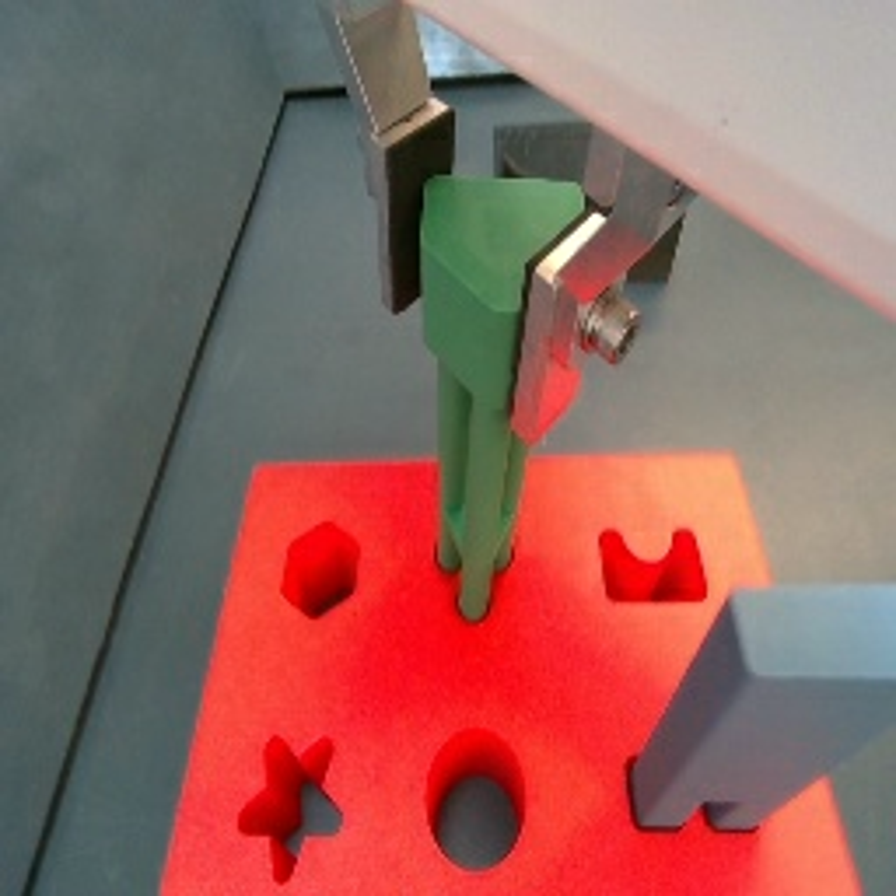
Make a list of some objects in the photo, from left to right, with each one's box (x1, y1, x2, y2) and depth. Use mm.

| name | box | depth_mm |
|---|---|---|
| red board with holes | [161, 455, 861, 896] | 215 |
| gray plastic block | [630, 584, 896, 830] | 113 |

